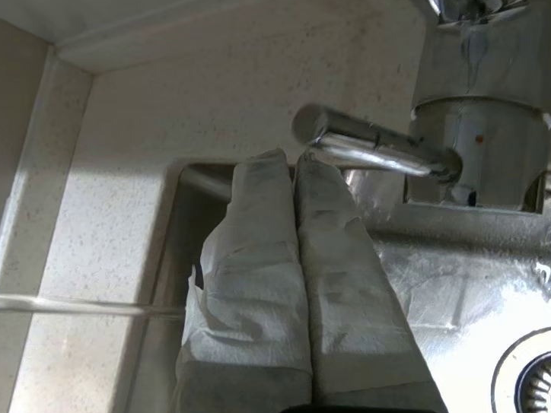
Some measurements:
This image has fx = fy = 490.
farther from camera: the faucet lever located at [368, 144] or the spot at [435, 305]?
spot at [435, 305]
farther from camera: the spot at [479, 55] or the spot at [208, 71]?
spot at [208, 71]
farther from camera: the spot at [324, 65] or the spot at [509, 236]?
spot at [509, 236]
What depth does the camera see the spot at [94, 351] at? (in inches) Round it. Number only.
15
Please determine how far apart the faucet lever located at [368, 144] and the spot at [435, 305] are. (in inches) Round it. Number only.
14
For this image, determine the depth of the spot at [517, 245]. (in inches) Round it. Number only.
16
